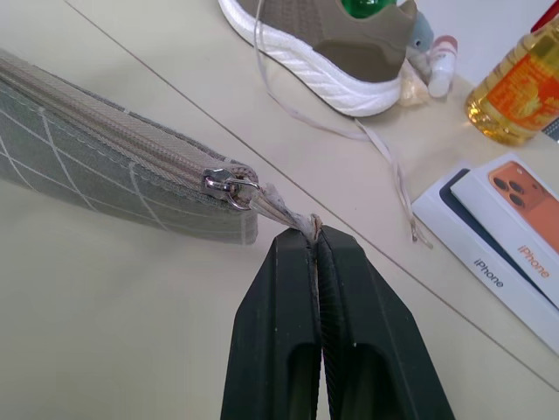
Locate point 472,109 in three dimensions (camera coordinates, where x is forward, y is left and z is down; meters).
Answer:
(0.442, -0.258, -0.130)

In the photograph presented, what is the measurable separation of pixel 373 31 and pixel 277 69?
110mm

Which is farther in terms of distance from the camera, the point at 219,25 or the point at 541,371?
the point at 219,25

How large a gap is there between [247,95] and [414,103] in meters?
0.216

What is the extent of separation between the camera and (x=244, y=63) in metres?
0.372

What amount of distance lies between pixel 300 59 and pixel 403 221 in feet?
0.655

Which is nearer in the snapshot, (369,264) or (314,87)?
(369,264)

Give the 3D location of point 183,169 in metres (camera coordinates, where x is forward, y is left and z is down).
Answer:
(0.092, 0.024, -0.011)

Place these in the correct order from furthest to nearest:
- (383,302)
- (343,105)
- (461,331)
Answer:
(343,105) > (461,331) > (383,302)

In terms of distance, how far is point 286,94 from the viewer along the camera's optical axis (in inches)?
14.33

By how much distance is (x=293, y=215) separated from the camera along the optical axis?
3.56 inches

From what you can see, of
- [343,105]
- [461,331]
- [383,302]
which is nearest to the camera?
[383,302]

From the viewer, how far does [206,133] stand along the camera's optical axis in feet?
0.987

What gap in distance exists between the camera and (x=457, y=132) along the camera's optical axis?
1.400 feet

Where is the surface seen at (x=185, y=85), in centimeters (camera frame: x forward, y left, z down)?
(32.7, 8.4, -11.9)

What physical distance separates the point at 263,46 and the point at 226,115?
0.379ft

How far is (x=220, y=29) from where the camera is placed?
1.292 feet

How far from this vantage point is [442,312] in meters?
0.273

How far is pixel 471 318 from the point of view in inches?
10.99

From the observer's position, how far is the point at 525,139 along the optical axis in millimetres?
443

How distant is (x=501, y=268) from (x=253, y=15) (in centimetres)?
34.9

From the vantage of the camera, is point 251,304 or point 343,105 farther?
point 343,105

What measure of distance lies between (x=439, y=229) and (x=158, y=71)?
0.984ft
